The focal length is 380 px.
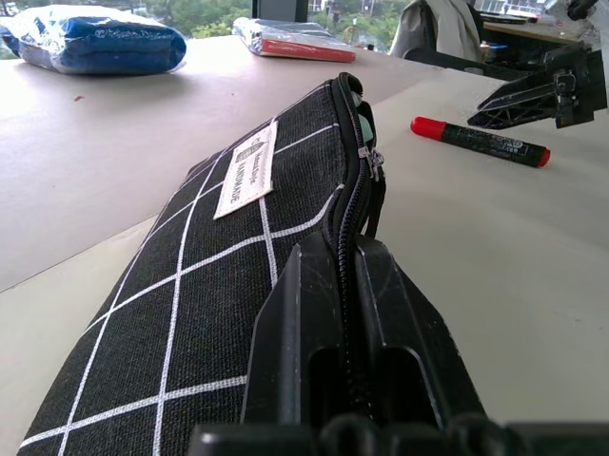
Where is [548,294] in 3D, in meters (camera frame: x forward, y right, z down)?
(0.194, 0.128, 0.035)

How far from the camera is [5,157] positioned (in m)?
0.246

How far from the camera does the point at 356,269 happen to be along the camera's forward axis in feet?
0.261

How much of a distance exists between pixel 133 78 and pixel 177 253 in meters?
0.350

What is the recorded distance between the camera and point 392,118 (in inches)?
15.44

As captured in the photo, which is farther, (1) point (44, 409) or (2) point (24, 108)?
(2) point (24, 108)

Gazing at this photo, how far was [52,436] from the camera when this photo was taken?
4.13 inches

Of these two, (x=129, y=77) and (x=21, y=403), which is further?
(x=129, y=77)

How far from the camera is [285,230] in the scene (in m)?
0.115

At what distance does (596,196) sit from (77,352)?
35.8 cm

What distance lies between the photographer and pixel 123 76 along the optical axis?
41.1 cm

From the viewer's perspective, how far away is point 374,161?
0.124 m

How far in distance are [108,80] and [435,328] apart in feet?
1.450

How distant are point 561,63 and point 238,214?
0.282 m

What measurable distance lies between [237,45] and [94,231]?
1.668 ft

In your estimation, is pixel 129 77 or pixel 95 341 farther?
pixel 129 77

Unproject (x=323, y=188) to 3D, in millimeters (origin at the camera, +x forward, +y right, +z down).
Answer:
(118, 6, -13)

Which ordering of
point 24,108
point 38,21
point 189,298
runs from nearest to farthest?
point 189,298, point 24,108, point 38,21

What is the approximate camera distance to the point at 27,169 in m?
0.236

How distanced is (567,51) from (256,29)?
428 millimetres

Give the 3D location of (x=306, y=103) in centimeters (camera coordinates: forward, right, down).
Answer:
(16.7, 0.1, -5.6)

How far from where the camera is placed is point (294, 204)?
121 mm

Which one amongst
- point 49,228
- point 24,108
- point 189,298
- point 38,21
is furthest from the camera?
point 38,21
